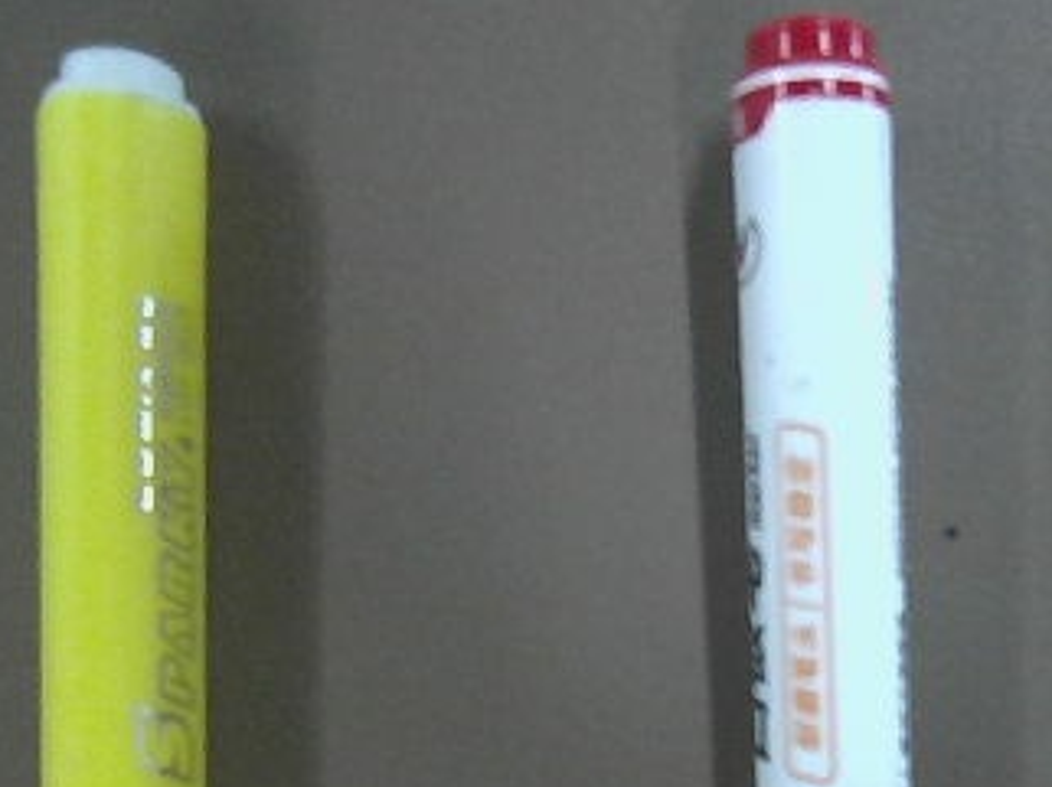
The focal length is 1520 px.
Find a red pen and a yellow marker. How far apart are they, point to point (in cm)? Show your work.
Red pen: pixel (815, 89), depth ≈ 14.2 cm
Yellow marker: pixel (125, 138), depth ≈ 14.4 cm
Difference across the image ≈ 6.6 cm
Depth difference = 14.4 − 14.2 = 0.2 cm
Straight-line distance = √(difference across the image² + depth difference²) = √(6.6² + 0.2²) = 6.6 cm
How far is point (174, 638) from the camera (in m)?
0.148
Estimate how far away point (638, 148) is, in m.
0.161
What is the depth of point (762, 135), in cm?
14.3
